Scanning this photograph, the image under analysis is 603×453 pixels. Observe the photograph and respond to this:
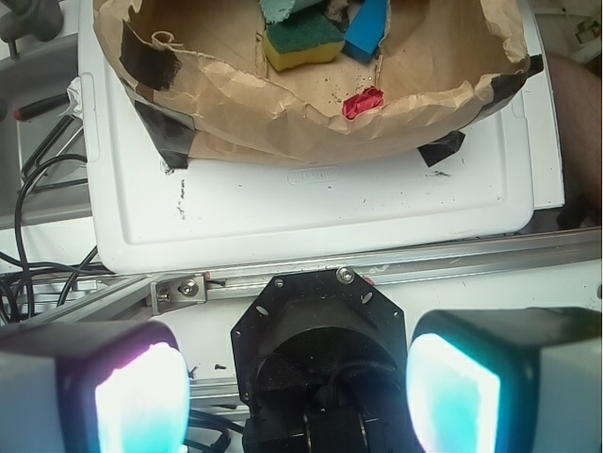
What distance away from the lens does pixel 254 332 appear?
0.288m

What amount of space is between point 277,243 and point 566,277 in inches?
11.70

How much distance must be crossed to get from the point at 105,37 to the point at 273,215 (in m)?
0.184

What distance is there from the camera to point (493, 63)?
0.192 metres

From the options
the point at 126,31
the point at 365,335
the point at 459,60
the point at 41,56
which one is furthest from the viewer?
the point at 41,56

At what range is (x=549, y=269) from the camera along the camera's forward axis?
0.960 feet

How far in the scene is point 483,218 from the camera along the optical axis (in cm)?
28.9

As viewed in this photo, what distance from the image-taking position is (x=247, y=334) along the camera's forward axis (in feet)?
0.949

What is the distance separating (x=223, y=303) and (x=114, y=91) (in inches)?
9.33

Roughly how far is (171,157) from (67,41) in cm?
19.9

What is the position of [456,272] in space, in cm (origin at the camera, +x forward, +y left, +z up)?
(29.0, -16.2, -4.0)

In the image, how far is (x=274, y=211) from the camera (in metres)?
0.294

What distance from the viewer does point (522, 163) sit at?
28.9 centimetres

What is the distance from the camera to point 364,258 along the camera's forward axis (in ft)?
0.948

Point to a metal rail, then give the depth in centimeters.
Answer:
(396, 263), 29.0 centimeters

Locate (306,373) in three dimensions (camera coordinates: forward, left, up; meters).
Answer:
(0.208, -0.014, -0.096)

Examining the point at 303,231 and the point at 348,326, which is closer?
the point at 348,326

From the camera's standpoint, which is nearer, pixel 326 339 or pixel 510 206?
pixel 326 339
